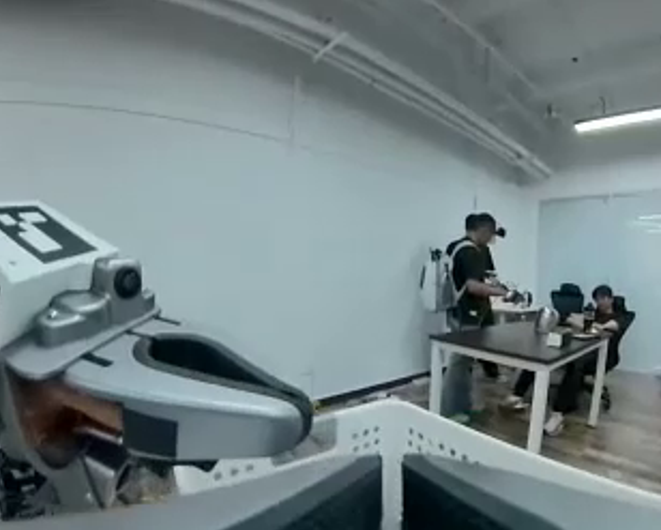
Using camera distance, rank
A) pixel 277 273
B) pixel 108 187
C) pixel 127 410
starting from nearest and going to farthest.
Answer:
pixel 127 410, pixel 108 187, pixel 277 273

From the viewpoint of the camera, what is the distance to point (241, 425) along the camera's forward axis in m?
0.114

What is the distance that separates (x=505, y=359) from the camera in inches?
58.58

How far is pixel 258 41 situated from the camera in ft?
7.881

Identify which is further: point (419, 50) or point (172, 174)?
point (419, 50)

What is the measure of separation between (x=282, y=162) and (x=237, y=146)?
1.188 ft

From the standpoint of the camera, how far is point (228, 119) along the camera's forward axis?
2323mm

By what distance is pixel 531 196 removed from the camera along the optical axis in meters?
4.491

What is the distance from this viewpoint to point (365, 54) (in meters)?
2.200

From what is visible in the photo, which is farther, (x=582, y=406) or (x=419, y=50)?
(x=419, y=50)

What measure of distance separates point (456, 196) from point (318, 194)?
1.775 meters

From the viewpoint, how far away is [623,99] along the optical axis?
10.011 ft

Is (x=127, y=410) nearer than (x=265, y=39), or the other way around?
(x=127, y=410)

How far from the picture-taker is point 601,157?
3.595 metres

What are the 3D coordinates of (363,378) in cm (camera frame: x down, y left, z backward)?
(105.7, -29.2, -287.9)

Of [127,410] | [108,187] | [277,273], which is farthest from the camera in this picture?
[277,273]

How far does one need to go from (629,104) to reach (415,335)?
14.307ft

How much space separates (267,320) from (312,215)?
2.983ft

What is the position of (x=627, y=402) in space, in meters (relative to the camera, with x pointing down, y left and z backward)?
(1.311, -2.855, -2.167)

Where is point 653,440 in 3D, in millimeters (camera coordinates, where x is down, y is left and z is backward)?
(1275, -2333, -1445)

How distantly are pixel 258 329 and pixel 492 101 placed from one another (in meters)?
3.863

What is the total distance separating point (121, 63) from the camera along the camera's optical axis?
1.930 metres

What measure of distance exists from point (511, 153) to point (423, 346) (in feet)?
8.832
